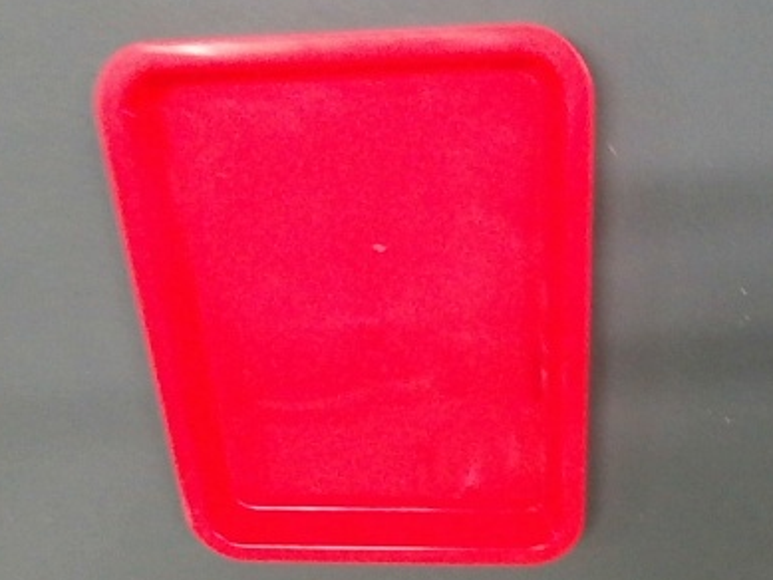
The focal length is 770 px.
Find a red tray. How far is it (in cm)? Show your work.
Location: (360, 292)
Edges: (345, 32), (345, 563)
Apparent size = 563 - 32 = 531 px
True size: about 33.3 cm
Distance from the camera = focal length * true size / apparent size = 770 * 33.3 / 531 = 48.3 cm
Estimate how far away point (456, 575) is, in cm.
54.7
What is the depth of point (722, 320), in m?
0.461
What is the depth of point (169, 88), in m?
0.427
